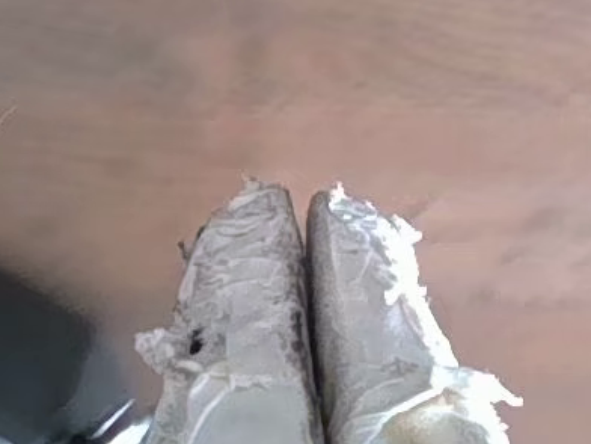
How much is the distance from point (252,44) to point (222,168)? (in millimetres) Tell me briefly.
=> Around 77 mm.
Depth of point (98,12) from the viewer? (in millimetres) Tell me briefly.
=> Roughly 528 mm.
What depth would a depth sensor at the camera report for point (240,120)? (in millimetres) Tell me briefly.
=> That's 559 mm.
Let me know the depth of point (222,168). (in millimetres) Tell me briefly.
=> That's 573 mm.
